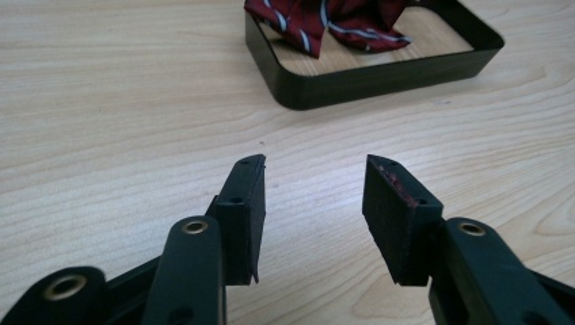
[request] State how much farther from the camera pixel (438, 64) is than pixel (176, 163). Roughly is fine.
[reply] 2 inches
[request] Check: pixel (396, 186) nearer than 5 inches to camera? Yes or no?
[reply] Yes
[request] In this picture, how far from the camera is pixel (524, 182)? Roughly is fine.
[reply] 8 inches
